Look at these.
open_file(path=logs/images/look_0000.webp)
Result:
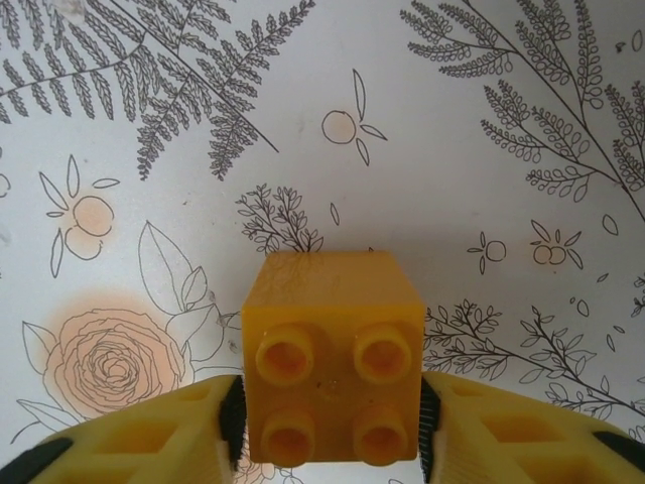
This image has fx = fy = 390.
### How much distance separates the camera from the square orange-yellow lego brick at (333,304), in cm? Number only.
7.6

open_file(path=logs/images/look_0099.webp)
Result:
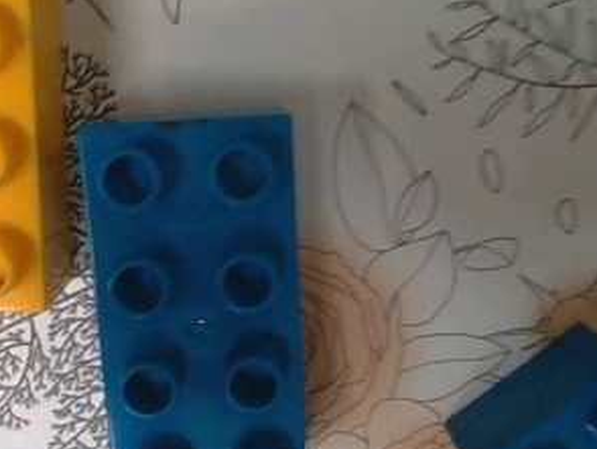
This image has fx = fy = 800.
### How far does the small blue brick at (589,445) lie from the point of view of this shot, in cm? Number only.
12.8

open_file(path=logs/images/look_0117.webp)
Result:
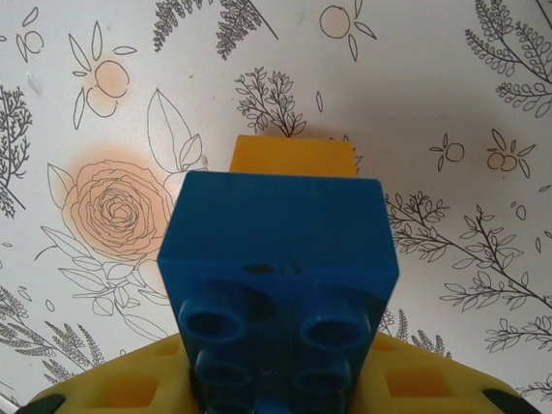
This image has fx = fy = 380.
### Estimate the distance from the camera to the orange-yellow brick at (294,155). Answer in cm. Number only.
8.7

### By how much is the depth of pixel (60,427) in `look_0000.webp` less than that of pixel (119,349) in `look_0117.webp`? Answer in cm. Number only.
3.8

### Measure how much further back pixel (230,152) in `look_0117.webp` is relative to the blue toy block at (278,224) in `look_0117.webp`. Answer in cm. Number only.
5.9

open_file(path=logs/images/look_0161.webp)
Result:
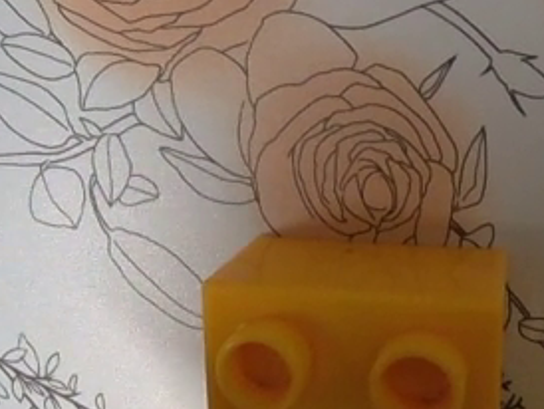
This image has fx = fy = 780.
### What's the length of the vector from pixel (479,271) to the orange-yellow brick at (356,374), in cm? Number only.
1.8

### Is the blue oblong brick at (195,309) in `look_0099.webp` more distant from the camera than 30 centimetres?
No

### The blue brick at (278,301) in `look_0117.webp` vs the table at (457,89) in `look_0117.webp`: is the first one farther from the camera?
No

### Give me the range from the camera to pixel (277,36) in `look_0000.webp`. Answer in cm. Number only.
9.2

